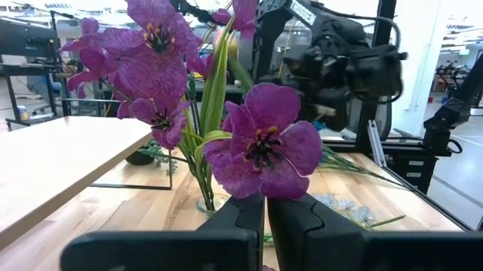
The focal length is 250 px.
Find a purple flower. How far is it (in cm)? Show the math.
Position in the image: (270, 153)
Edge pixels: (213, 175), (310, 124)
Size in pixels = √((310 - 213)² + (175 - 124)²) = 110 px
True size ≈ 3.7 cm
Distance = focal length × true size / size in pixels = 250 × 3.7 / 110 = 8.4 cm
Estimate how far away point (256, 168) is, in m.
0.082
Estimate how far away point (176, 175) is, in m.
0.556
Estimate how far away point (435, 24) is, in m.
3.148
